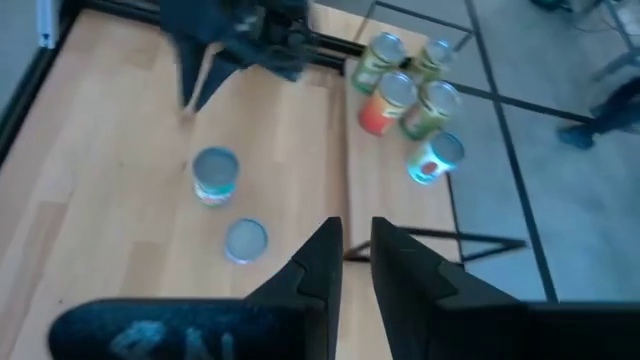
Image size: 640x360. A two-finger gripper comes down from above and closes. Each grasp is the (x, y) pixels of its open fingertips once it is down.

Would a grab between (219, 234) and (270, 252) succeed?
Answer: Yes

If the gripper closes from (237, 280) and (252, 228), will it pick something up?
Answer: No

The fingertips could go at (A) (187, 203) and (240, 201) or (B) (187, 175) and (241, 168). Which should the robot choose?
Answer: B

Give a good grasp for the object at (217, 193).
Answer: [[185, 175], [244, 176]]

